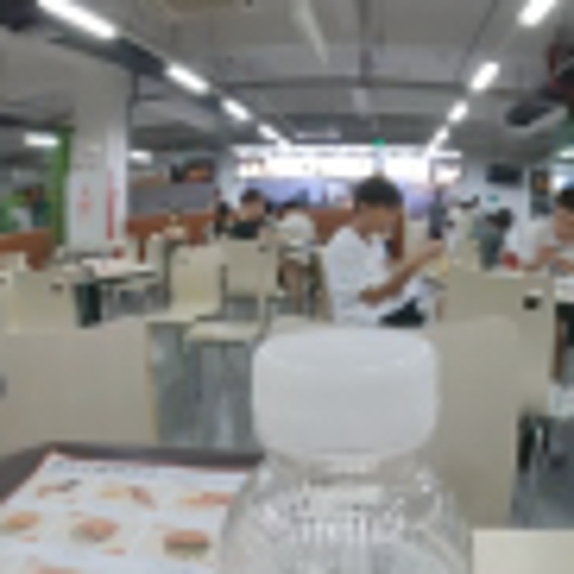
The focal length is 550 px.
The distance between the lens and the spot at column 173, row 28 is 5.7 m.
The spot at column 457, row 350 lies at a distance from the spot at column 507, row 66 of about 7.1 m.
The z-distance from the camera to the spot at column 457, row 350 is 0.7 m.
Relative to the camera, the spot at column 419, row 526 sits at a depth of 0.1 m.
In camera coordinates, the spot at column 381, row 141 has a depth of 7.7 m.
From the viewpoint of this photo, the spot at column 539, row 268 is 2.4 m away.
